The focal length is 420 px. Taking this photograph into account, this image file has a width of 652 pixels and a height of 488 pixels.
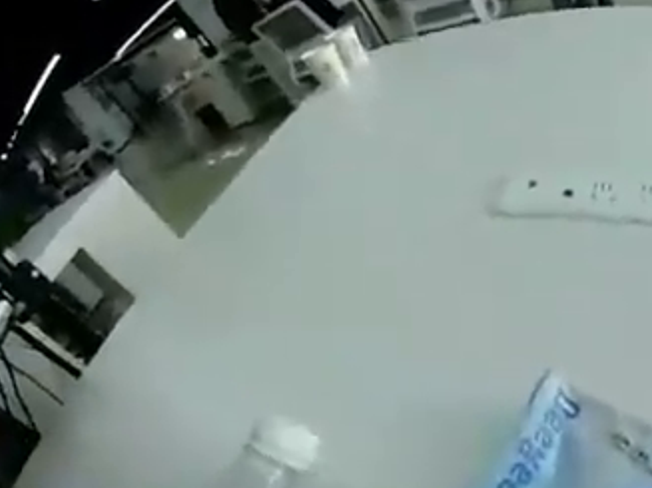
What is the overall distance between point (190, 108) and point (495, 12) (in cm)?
347.2

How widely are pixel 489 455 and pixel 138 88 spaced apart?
5.533 m

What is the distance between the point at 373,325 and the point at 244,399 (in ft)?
0.371

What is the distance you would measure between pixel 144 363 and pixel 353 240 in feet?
0.844

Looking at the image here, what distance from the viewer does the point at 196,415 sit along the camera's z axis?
1.014ft

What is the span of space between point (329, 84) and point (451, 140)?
429mm

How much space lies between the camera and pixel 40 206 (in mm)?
4187

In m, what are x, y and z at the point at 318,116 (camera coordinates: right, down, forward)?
(-0.008, -0.222, 0.709)

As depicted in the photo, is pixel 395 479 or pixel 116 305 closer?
pixel 395 479

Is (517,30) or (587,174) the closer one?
(587,174)

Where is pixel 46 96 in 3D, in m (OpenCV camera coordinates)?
(-3.203, -1.998, 4.081)

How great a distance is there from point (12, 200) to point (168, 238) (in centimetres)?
347.3

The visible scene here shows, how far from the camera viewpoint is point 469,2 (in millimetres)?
1959

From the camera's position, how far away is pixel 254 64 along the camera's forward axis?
372.1cm

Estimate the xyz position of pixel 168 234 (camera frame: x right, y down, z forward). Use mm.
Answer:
(-765, -67, 1973)

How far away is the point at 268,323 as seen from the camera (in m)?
0.355

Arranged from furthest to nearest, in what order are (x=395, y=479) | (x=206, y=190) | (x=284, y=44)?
(x=206, y=190), (x=284, y=44), (x=395, y=479)

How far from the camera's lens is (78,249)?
1.629 meters

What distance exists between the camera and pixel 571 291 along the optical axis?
23.1cm

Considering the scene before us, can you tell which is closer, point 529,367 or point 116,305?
point 529,367

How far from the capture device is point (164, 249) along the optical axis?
1957 millimetres

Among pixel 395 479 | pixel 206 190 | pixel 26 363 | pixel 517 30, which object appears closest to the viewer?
pixel 395 479

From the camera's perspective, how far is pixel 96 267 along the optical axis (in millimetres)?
1702
